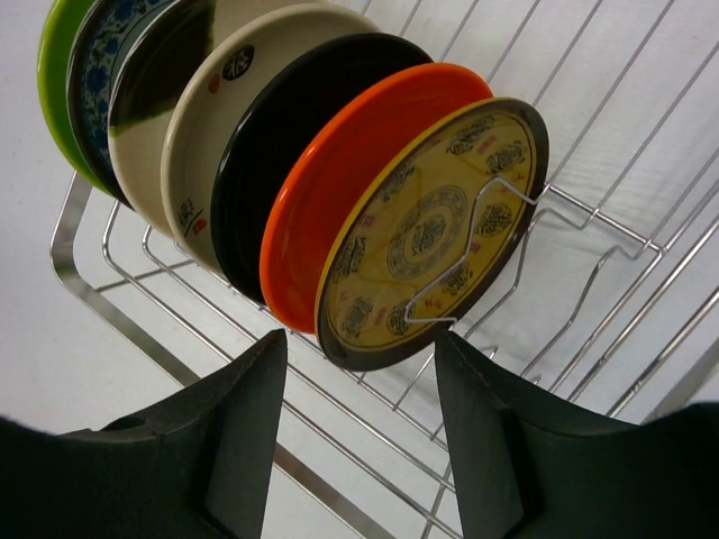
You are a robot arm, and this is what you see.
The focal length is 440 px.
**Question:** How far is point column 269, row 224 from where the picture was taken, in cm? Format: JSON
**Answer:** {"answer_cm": 16.9}

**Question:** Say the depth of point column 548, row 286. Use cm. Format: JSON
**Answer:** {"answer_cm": 27.2}

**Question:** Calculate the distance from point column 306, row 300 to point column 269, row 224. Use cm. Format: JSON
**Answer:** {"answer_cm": 4.8}

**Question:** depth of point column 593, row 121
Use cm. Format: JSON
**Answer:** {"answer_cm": 25.3}

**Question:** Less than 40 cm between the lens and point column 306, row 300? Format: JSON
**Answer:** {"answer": true}

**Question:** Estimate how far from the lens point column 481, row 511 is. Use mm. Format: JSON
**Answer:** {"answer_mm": 93}

